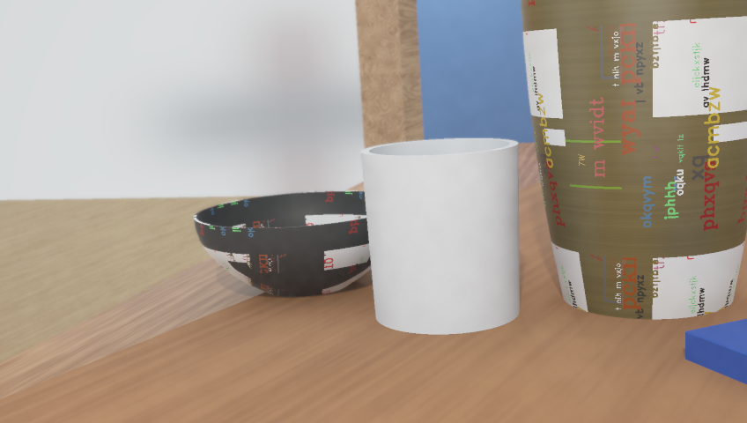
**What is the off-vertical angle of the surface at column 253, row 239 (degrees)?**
8

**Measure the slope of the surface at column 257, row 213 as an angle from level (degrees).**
75

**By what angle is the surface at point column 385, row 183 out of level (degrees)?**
88

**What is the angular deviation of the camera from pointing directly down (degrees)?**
80

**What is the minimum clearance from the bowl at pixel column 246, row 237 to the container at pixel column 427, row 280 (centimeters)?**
0.6

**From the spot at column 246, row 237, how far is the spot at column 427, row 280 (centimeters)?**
8.1

